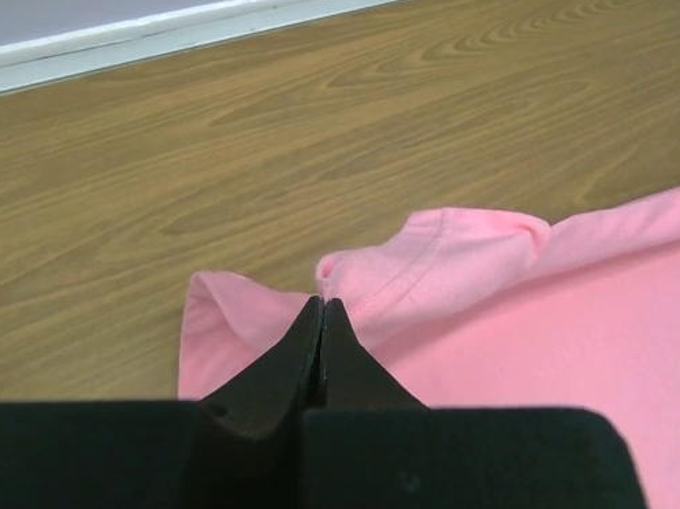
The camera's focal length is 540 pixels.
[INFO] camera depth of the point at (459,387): 34.0 centimeters.
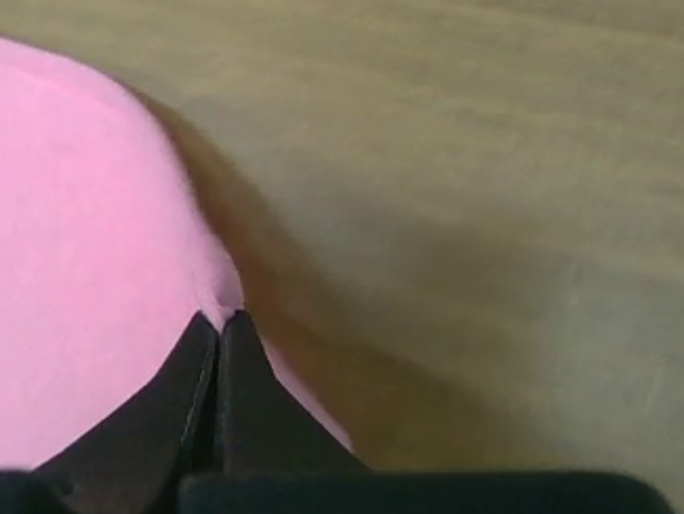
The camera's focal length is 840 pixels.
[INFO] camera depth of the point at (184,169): 19.1 centimeters.
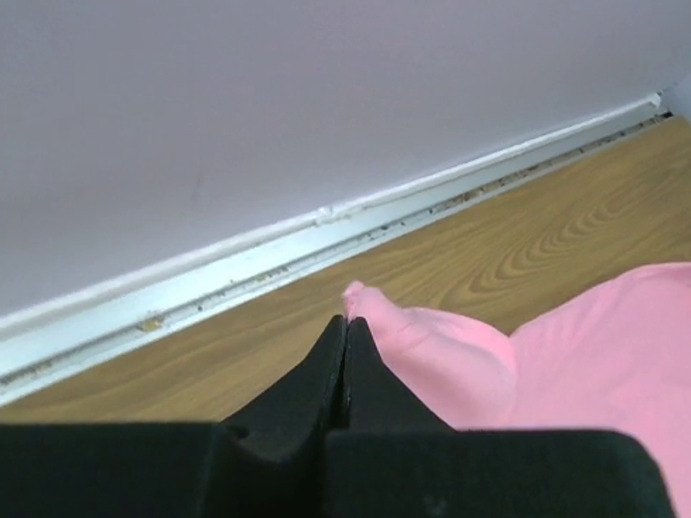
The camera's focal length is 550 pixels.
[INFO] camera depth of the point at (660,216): 54.8 centimeters.
